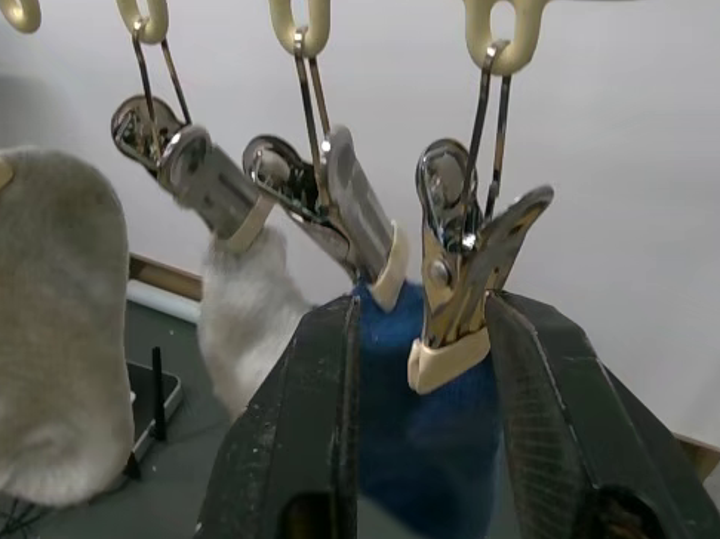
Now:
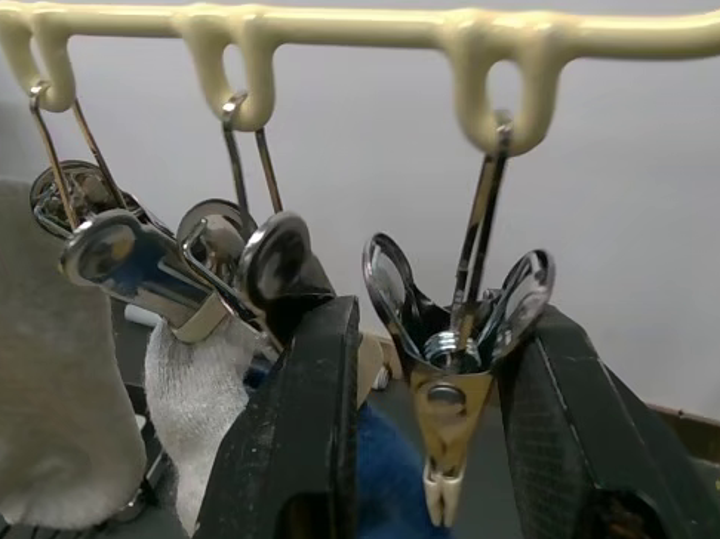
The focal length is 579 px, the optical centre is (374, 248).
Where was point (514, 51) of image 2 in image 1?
moved
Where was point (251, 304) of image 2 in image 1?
moved
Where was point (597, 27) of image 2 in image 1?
moved
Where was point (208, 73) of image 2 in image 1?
moved
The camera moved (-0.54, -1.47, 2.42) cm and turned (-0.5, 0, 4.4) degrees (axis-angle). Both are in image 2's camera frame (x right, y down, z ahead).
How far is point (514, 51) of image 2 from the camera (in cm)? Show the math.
Match in image 1: it moved, so can't triangulate
Depth by eye ≈ 7.5 cm
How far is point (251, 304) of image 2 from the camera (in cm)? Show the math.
Match in image 1: it moved, so can't triangulate
Depth by eye ≈ 9.0 cm
